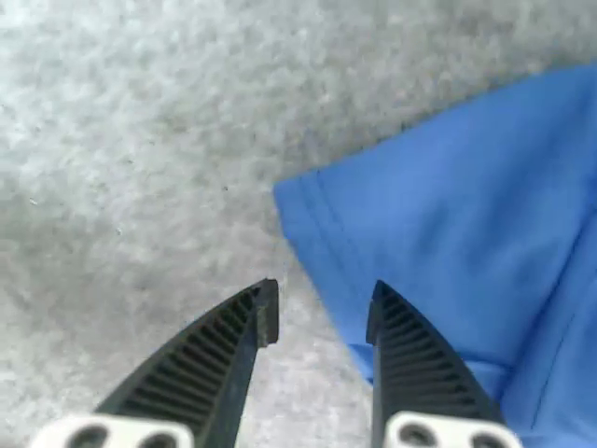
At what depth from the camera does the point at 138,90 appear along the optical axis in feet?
0.409

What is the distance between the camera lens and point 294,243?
14.7 cm

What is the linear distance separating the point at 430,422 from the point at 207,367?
1.89 inches

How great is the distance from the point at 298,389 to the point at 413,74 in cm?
13.4

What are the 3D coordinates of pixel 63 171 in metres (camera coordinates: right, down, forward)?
(-0.080, -0.017, 0.138)

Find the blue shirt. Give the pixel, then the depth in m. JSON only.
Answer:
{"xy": [466, 215], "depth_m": 0.139}

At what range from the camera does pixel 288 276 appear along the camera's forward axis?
15.4 centimetres

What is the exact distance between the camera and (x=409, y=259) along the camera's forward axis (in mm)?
145

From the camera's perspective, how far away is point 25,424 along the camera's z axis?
0.200 meters

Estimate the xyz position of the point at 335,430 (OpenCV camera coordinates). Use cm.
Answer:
(1.3, 9.5, 19.4)

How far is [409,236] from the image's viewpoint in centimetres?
14.4

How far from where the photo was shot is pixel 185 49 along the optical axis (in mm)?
119

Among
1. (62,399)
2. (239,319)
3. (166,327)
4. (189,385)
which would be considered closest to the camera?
(189,385)

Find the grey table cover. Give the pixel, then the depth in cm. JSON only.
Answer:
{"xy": [113, 140], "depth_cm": 13.2}

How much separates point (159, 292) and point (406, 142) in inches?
4.14

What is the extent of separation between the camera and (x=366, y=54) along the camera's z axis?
118 millimetres

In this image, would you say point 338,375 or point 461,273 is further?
point 338,375

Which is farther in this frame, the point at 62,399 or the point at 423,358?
the point at 62,399

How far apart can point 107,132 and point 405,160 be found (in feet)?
0.305
